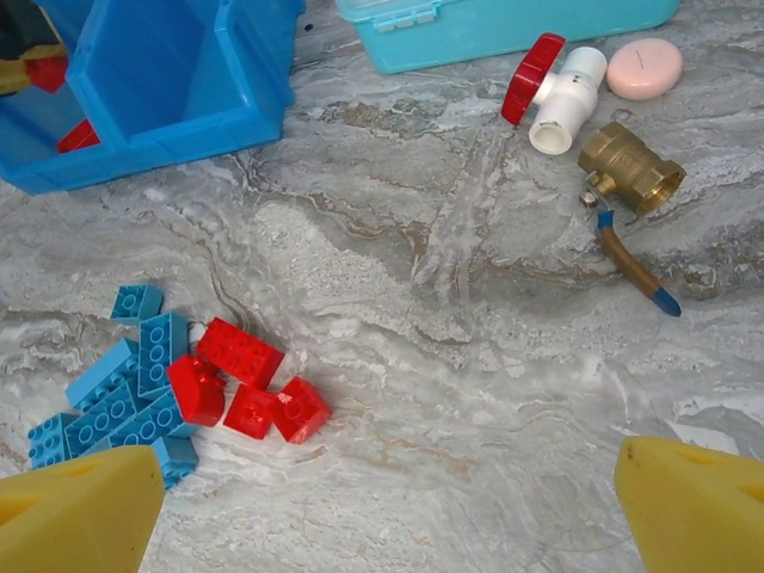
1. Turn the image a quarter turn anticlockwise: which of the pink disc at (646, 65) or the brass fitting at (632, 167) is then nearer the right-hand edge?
the brass fitting
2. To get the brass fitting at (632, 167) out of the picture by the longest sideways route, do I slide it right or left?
left
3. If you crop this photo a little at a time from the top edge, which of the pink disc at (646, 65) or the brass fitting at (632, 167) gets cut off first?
the pink disc
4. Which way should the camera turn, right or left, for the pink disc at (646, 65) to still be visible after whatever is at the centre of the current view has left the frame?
right
